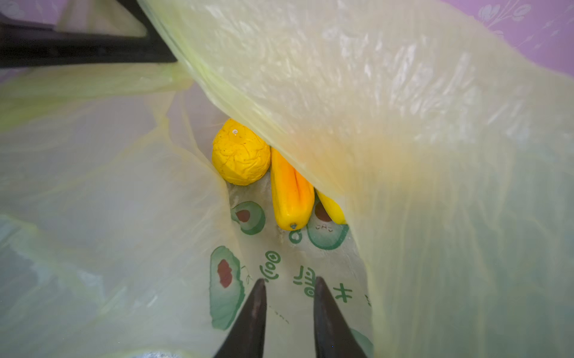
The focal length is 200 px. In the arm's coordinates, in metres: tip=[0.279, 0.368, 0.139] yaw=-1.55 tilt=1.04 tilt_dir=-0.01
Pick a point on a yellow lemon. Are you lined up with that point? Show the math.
Yellow lemon: pixel (241, 152)
Where the gripper would land if lowered vertically: (278, 301)
Gap right in the picture ≈ -0.043 m
Gap up in the picture ≈ 0.123 m
Picture right, in the arm's axes = (cos(yaw), sin(yaw)) = (cos(-1.55), sin(-1.55)) = (0.021, -1.000)
Picture up, in the arm's axes = (-sin(yaw), cos(yaw)) = (1.000, 0.021)
Move = gap right × picture right + gap up × picture up = -0.043 × (0.021, -1.000) + 0.123 × (1.000, 0.021) = (0.122, 0.046) m
Target = tip + move = (0.279, 0.368) + (0.122, 0.046) = (0.401, 0.414) m
Length of the move = √(0.122² + 0.046²) = 0.130 m
Lined up (within 0.02 m)? 0.130 ≥ 0.02, so no
